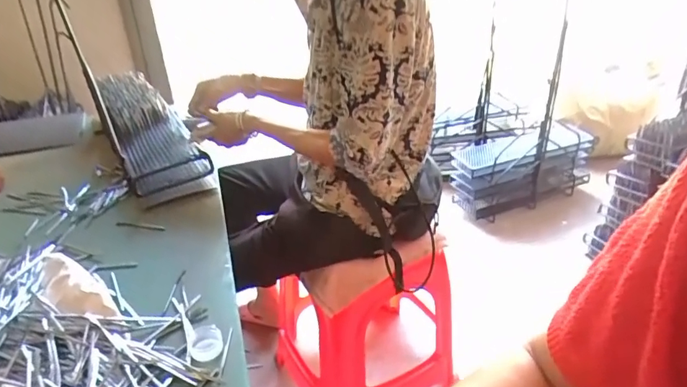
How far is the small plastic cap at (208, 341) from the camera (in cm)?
58.7
